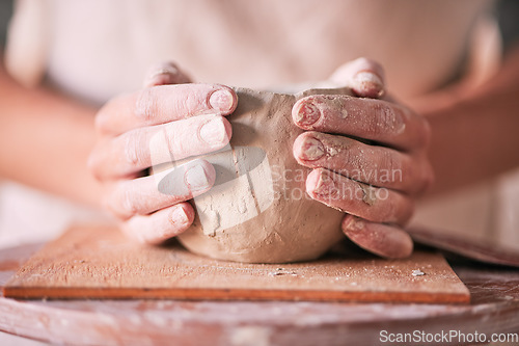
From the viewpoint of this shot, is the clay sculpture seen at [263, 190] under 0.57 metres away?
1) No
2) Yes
2
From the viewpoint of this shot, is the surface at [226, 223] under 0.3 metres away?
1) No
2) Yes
1
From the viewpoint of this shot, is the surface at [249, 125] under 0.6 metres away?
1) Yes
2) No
1
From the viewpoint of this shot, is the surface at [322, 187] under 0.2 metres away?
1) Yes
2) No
2
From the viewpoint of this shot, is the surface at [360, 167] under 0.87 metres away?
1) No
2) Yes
2
